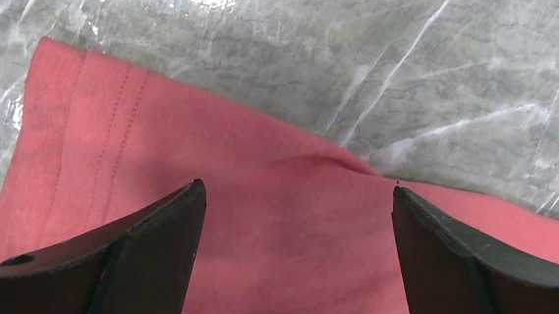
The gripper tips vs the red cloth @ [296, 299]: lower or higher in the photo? higher
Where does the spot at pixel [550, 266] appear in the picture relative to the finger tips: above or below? below
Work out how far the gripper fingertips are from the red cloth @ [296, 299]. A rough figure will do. 0.07 m
